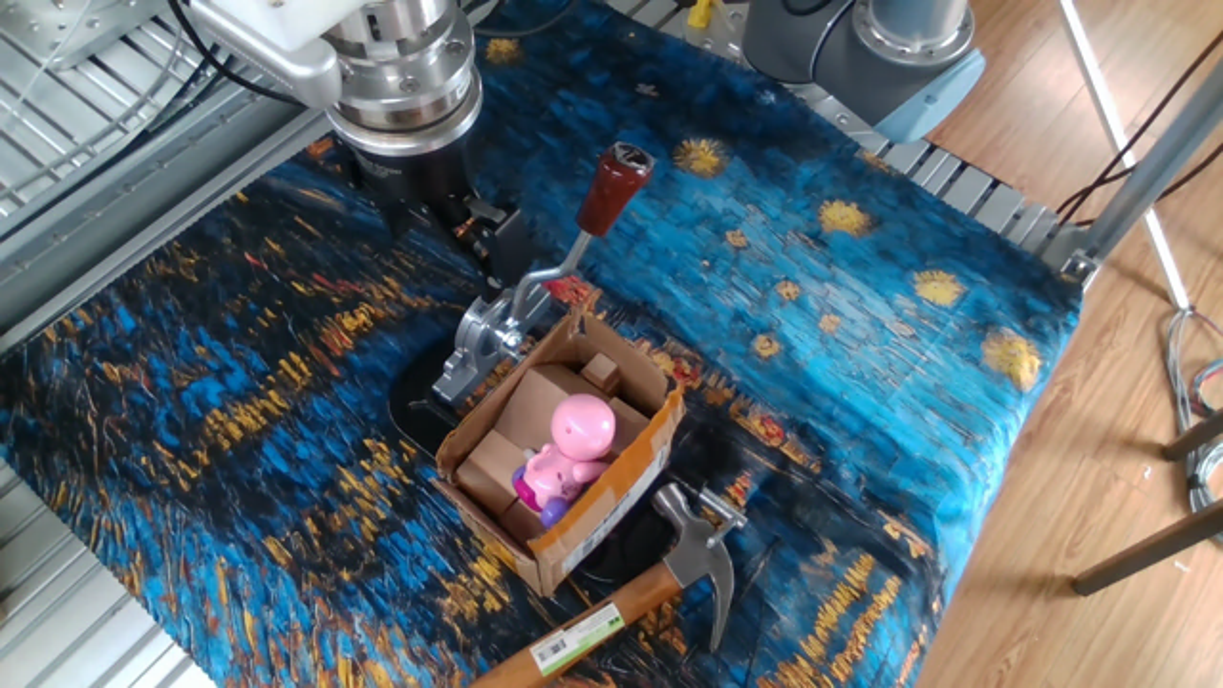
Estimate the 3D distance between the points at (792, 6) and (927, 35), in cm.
16.0
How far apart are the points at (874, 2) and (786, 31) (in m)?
0.129
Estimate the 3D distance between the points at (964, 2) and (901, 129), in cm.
13.6
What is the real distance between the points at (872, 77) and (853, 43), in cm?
3.9
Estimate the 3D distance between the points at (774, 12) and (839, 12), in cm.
7.1
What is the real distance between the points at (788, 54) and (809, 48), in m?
0.036
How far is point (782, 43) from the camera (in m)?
0.945
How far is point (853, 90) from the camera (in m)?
0.902
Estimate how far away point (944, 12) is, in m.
0.782
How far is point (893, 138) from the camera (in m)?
0.905
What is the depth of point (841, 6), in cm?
89.2
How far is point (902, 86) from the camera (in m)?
0.858
